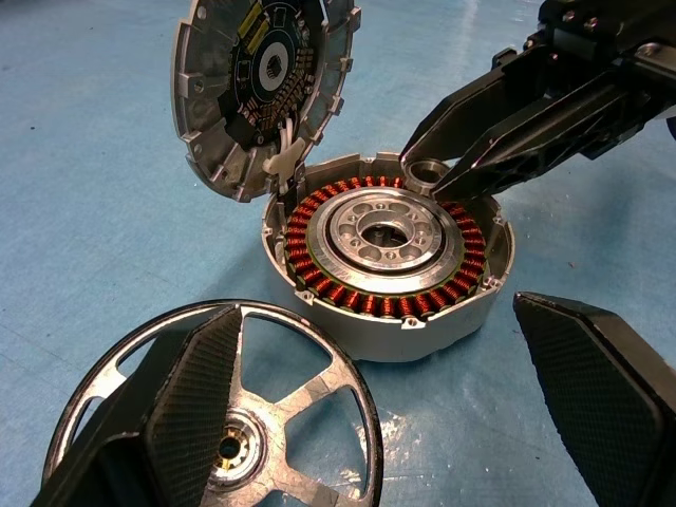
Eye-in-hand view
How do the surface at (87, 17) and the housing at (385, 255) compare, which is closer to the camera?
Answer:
the housing at (385, 255)
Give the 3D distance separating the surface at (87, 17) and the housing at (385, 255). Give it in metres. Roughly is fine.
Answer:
approx. 0.37 metres
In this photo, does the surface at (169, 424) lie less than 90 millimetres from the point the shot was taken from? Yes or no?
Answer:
yes
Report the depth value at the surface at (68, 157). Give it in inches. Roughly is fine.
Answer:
approx. 8 inches
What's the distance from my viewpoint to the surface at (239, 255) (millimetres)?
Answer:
approx. 177 millimetres
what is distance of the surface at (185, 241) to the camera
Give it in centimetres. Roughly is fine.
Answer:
approx. 18 centimetres
